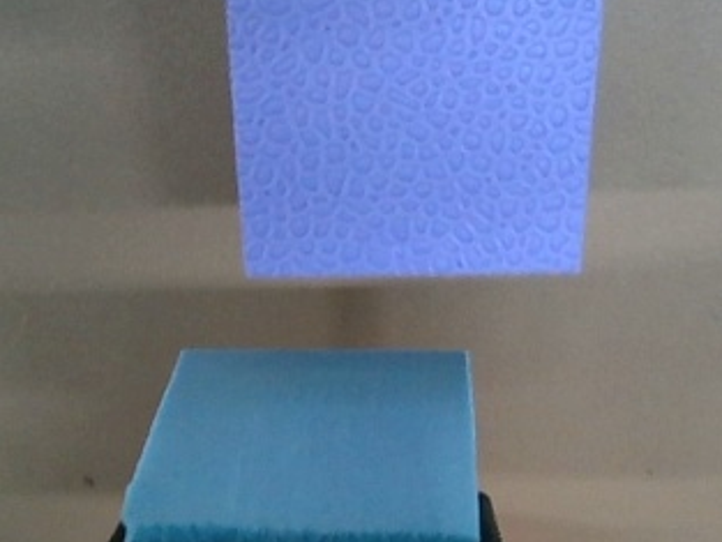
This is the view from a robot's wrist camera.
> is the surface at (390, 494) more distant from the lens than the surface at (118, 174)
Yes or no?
No.
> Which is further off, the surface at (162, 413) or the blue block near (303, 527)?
surface at (162, 413)
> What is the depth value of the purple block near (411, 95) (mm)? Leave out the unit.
144
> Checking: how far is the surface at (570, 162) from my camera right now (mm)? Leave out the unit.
149
